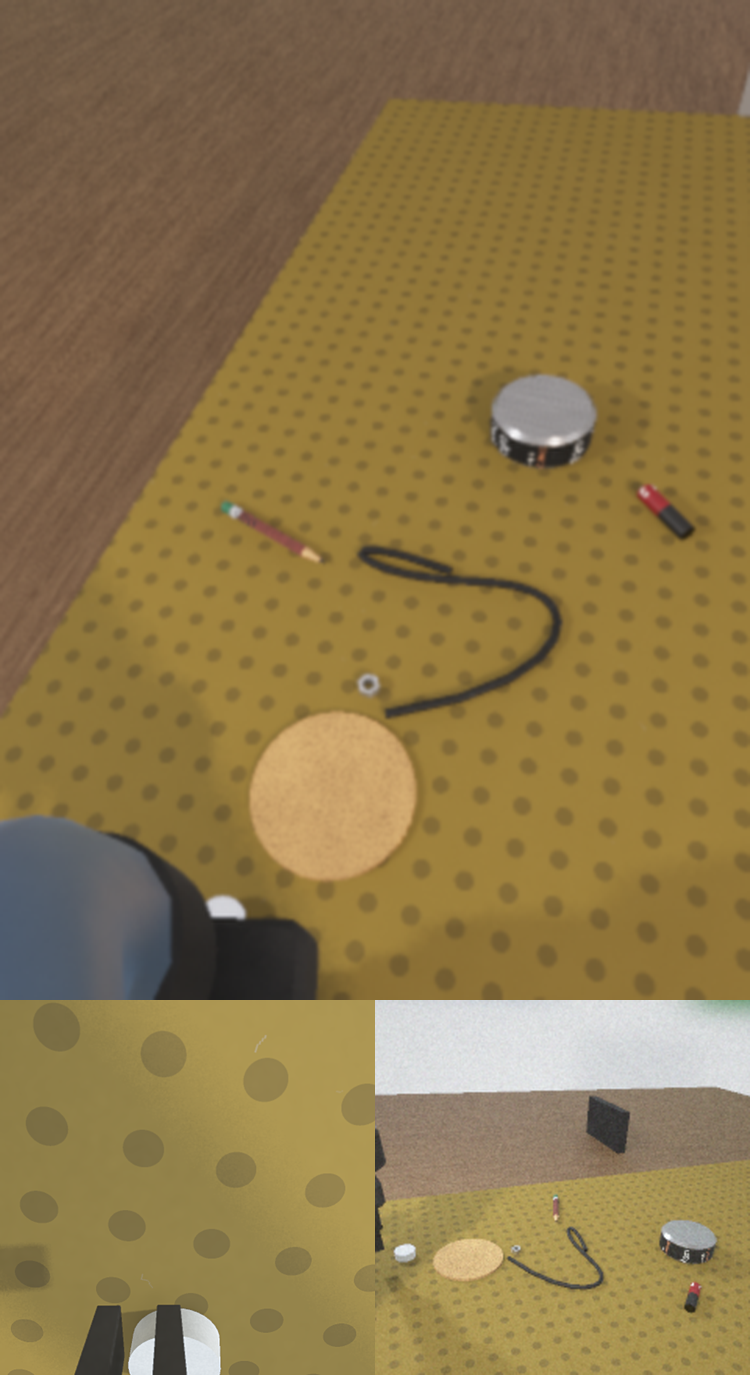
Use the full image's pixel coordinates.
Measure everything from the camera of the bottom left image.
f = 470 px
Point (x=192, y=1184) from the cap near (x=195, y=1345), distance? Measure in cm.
5.0 cm.
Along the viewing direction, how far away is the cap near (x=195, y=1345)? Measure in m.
0.140 m.
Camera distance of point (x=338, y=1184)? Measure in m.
0.125 m.
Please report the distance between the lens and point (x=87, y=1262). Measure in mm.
141 mm.
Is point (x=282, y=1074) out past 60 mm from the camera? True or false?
True.
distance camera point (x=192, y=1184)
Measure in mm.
126 mm.
